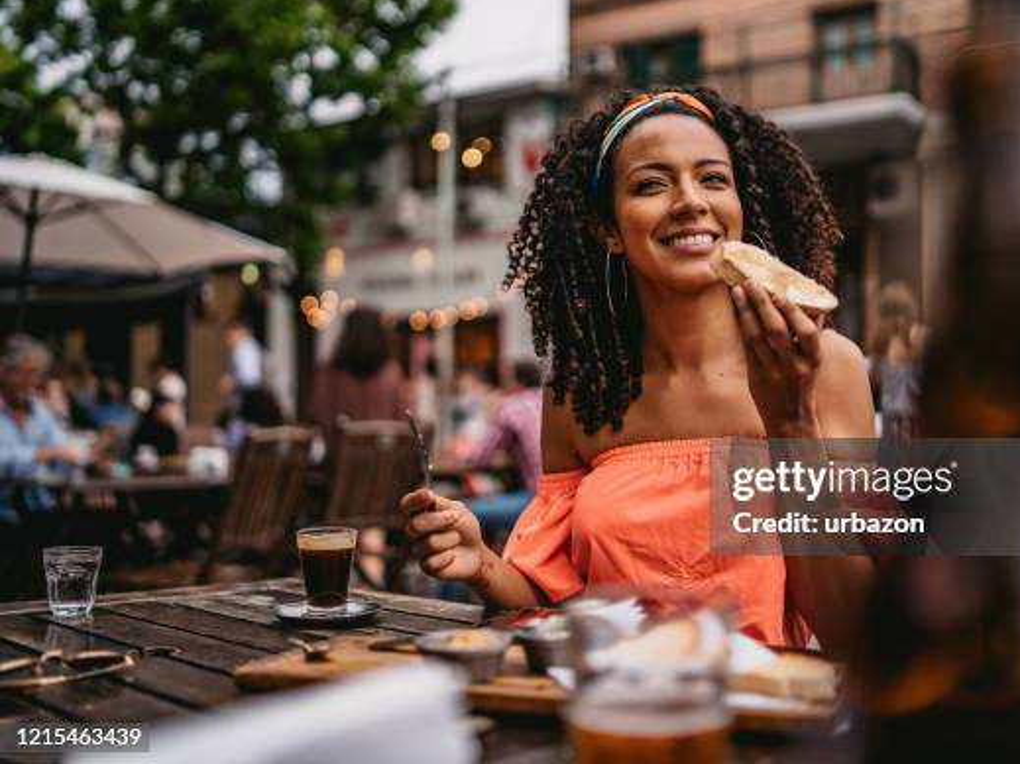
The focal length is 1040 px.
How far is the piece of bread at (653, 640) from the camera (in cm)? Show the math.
Opposite edges: (617, 654), (700, 627)
Real span ≈ 7.3 cm
Span in the image = √((700 − 617)² + (654 − 627)²) = 87 px
Depth = focal length × real span / span in the image = 1040 × 7.3 / 87 = 87.3 cm
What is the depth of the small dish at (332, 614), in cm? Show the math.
Opposite edges: (275, 616), (378, 612)
Real span ≈ 17.5 cm
Span in the image = √((378 − 275)² + (616 − 612)²) = 103 px
Depth = focal length × real span / span in the image = 1040 × 17.5 / 103 = 176.7 cm
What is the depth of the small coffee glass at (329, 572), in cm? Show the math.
Opposite edges: (326, 526), (326, 609)
Real span ≈ 15.0 cm
Span in the image = 609 − 526 = 83 px
Depth = focal length × real span / span in the image = 1040 × 15.0 / 83 = 188.0 cm
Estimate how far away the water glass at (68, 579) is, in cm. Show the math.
Opposite edges: (72, 545), (72, 622)
Real span ≈ 13.8 cm
Span in the image = 622 − 545 = 77 px
Depth = focal length × real span / span in the image = 1040 × 13.8 / 77 = 186.4 cm
